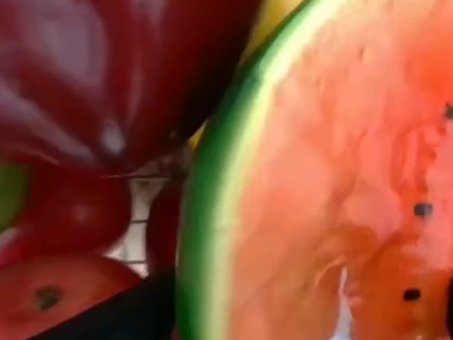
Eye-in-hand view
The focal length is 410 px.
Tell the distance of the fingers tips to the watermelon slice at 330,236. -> I'd put it at 1.5 inches.
